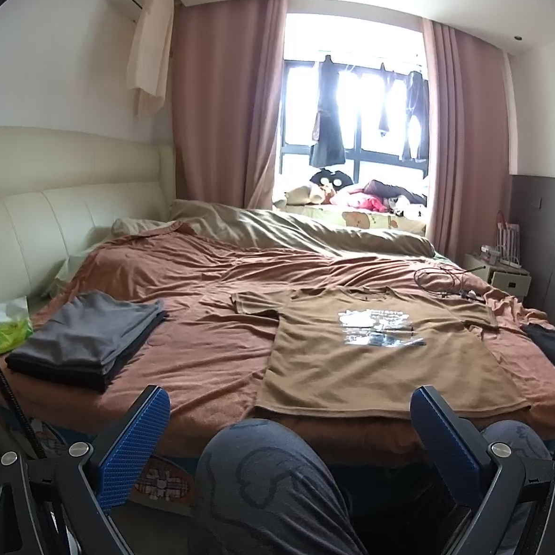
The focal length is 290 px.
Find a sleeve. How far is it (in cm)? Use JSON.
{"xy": [250, 303], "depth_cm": 83.2}
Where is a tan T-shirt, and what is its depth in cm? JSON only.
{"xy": [349, 352], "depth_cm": 59.1}
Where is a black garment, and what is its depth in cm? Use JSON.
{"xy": [328, 151], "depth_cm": 206.8}
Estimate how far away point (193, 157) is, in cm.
181.1
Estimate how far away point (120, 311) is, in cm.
60.2
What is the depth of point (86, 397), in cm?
38.2
